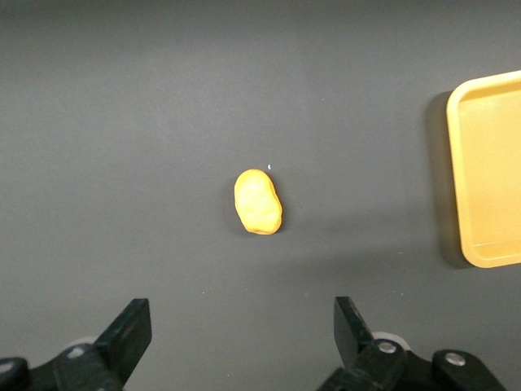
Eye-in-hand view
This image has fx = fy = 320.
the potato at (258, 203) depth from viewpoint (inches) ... 16.4
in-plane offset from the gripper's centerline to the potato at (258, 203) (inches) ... right 0.2, up 1.4
